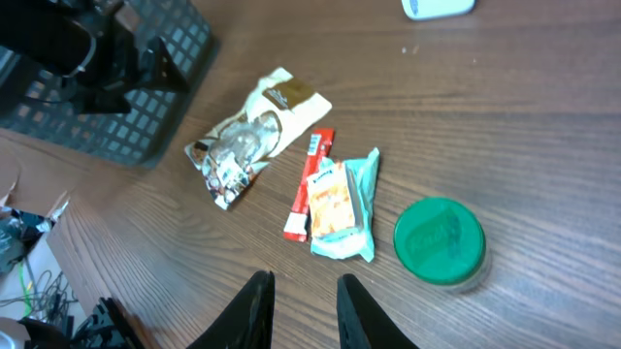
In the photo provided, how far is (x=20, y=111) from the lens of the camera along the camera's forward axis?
0.452 meters

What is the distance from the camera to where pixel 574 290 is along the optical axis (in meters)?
0.246

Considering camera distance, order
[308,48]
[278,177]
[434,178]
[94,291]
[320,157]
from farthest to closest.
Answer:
1. [94,291]
2. [308,48]
3. [278,177]
4. [320,157]
5. [434,178]

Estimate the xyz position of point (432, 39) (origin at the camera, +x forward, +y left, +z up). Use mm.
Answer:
(411, -164, 176)

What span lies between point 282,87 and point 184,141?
25.4 cm

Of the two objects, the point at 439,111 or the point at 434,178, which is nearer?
the point at 434,178

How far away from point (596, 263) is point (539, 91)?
6.67 inches

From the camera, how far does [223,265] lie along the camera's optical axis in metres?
0.451

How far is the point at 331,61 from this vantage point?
19.51 inches

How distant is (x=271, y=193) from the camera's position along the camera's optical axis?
0.456 meters

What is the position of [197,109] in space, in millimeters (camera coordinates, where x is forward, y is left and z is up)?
(654, 229, 133)

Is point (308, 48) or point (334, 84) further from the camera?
point (308, 48)

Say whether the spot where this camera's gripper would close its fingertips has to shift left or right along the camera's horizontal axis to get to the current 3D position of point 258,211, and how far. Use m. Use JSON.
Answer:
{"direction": "left", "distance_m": 0.071}

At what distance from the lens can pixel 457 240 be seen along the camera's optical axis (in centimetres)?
22.9

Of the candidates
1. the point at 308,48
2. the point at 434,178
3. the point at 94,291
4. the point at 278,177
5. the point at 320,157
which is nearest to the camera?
the point at 434,178

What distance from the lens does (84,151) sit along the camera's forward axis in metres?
0.542

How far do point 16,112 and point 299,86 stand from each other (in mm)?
412

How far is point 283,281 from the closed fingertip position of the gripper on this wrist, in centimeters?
31.2

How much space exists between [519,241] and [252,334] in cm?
28.9

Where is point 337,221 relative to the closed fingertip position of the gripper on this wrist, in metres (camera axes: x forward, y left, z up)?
(0.227, -0.030, -0.015)

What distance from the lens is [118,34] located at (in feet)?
1.203

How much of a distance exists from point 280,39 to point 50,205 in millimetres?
756

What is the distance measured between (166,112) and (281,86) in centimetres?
27.3

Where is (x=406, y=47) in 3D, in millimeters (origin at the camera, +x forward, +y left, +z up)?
(430, -135, 173)

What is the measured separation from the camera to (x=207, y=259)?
474 millimetres

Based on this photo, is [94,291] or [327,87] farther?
[94,291]

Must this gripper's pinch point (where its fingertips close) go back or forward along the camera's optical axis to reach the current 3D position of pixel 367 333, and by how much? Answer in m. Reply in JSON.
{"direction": "back", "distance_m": 0.035}
